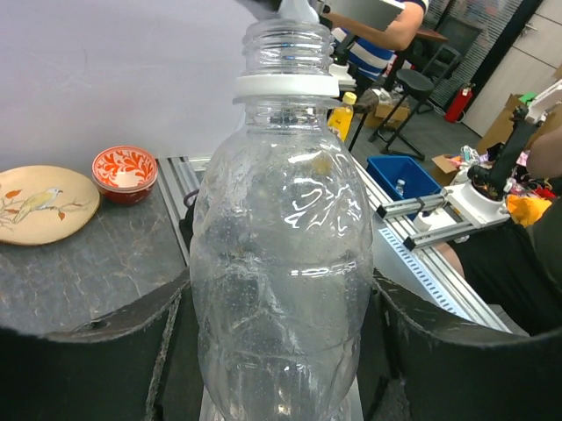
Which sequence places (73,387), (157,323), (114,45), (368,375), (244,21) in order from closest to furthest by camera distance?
1. (73,387)
2. (157,323)
3. (368,375)
4. (114,45)
5. (244,21)

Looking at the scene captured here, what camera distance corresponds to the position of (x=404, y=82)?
2.525 m

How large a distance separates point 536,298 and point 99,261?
1015 mm

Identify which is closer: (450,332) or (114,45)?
(450,332)

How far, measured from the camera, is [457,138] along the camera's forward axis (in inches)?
136.12

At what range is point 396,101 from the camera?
3.059 metres

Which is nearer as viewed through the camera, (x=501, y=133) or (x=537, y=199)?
(x=537, y=199)

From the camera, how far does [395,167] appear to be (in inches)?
74.24

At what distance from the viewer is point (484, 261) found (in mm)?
913

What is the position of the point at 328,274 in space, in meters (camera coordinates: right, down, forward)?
(0.011, 0.016, 0.087)

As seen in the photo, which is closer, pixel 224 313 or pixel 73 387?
pixel 73 387

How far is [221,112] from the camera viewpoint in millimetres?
808

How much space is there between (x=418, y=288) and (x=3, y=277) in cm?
75.9

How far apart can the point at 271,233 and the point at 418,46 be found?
396.3cm

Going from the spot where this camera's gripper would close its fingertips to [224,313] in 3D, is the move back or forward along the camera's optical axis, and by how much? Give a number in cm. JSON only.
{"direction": "back", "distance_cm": 6.1}

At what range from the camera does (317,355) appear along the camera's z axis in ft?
0.297

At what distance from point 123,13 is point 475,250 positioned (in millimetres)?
972

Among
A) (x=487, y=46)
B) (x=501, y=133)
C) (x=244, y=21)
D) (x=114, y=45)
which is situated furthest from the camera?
(x=487, y=46)

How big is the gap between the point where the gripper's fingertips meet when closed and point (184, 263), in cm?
52.0

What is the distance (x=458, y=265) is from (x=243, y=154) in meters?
0.938

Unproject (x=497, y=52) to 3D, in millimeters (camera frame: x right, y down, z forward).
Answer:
(2076, -1570, 3343)

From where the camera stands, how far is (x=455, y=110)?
3.696 m

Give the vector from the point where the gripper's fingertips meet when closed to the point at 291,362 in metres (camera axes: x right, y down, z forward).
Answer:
(0.003, 0.021, -0.060)

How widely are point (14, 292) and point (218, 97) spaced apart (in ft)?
1.733

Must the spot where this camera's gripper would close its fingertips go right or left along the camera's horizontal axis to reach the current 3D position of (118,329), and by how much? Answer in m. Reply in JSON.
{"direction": "left", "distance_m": 0.031}

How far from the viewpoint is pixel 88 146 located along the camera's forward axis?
71.3 cm

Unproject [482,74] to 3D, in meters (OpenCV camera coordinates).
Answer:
(2.016, -1.406, 3.495)
